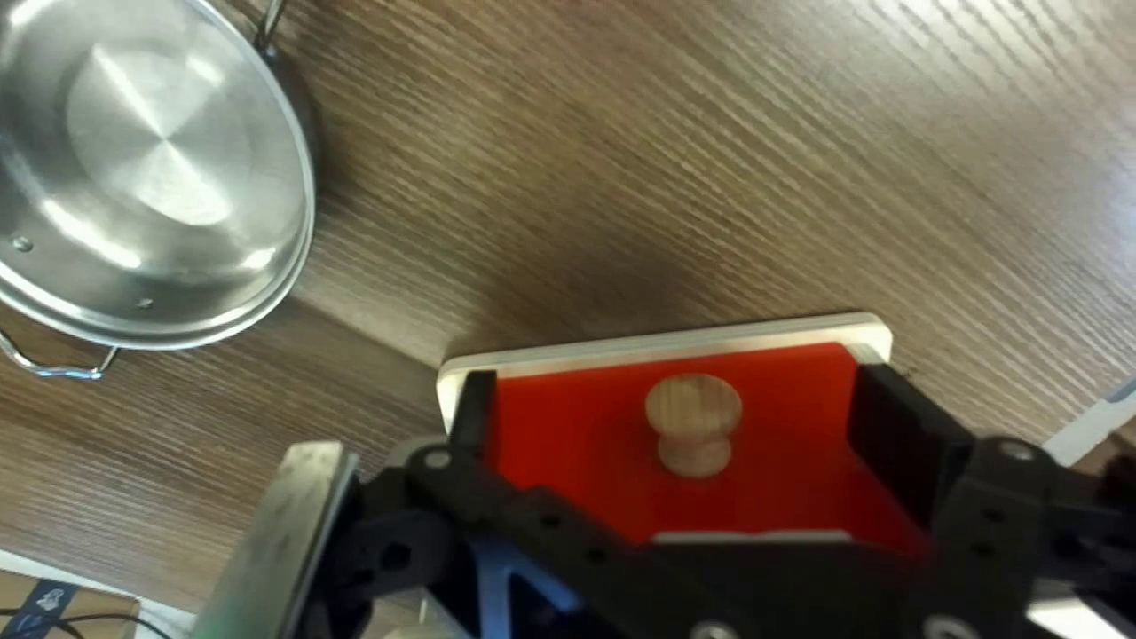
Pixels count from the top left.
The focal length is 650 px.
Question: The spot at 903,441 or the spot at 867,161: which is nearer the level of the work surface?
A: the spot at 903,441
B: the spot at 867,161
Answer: B

